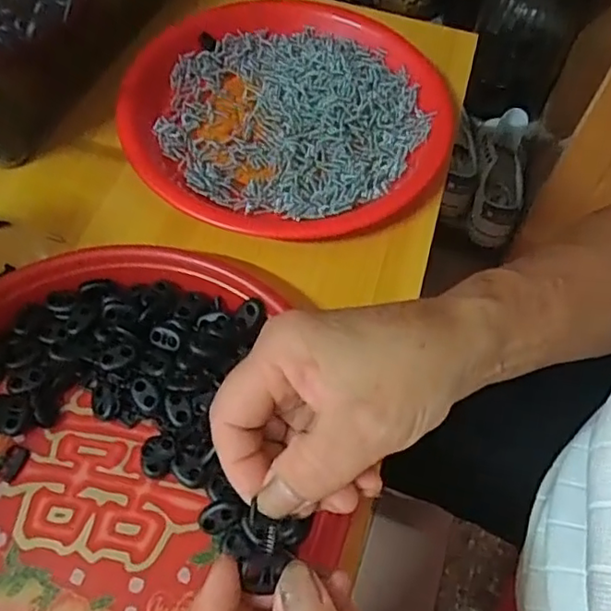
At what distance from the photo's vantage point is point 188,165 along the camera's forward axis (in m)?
0.416

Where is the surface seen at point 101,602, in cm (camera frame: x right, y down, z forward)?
(-9.6, 13.9, 29.4)

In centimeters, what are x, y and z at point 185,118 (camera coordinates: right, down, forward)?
(-8.7, -13.5, 43.6)

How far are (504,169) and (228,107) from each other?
0.666 metres

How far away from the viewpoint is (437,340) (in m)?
0.224

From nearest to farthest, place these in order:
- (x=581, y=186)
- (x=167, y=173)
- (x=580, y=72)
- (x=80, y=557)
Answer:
(x=80, y=557)
(x=167, y=173)
(x=581, y=186)
(x=580, y=72)

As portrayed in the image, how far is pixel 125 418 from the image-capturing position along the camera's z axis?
331 millimetres

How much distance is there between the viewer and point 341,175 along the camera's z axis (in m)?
0.413

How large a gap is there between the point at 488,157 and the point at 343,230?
0.654 meters

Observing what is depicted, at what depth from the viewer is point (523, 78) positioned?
100.0 cm

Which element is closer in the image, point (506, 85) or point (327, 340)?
point (327, 340)

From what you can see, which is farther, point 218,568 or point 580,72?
point 580,72

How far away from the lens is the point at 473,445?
0.403 m

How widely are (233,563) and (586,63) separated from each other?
0.983 m

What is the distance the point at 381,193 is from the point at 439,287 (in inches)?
28.21

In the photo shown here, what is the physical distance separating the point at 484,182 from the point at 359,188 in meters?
0.612

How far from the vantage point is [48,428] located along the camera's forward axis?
32.9 centimetres

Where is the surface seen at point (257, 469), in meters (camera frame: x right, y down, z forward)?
(-0.018, 0.062, 0.236)

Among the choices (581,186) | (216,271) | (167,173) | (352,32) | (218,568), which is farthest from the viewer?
(581,186)

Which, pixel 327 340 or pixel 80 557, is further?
pixel 80 557

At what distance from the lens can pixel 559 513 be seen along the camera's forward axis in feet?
1.054

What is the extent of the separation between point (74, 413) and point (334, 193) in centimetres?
20.9

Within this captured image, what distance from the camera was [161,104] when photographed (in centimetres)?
43.3
